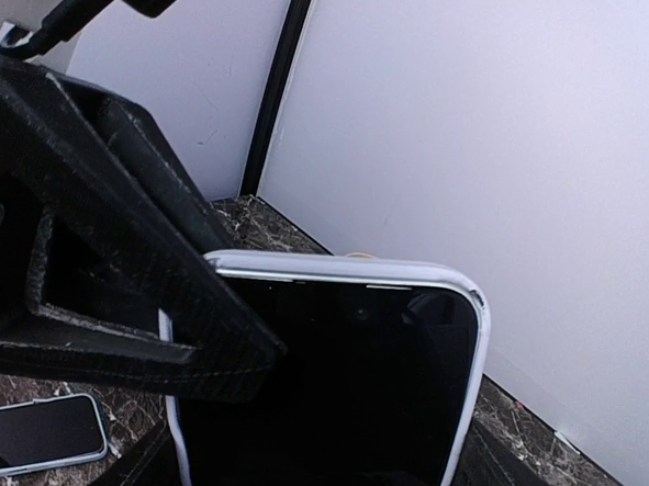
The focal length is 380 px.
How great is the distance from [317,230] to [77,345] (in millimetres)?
726

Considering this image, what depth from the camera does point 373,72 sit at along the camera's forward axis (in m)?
0.628

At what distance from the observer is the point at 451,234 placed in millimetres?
598

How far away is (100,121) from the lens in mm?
87

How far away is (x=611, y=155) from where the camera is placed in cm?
40.9

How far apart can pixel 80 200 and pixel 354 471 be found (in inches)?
3.34

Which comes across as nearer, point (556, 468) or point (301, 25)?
point (556, 468)

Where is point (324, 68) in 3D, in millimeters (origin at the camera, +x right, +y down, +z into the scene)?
(1, -347, 695)

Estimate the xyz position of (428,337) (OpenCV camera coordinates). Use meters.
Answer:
(0.023, 0.020, 0.077)

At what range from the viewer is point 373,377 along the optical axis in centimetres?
7.8

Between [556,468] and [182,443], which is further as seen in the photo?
[556,468]

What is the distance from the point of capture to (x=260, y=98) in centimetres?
77.5

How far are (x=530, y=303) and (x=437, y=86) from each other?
377mm

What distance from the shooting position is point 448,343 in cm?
7.8

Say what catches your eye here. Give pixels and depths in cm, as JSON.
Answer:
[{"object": "phone case", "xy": [347, 266], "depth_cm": 7.6}]

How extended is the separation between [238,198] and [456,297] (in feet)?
2.532

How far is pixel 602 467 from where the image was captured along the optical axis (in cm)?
45.4

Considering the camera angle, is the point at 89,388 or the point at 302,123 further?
the point at 302,123
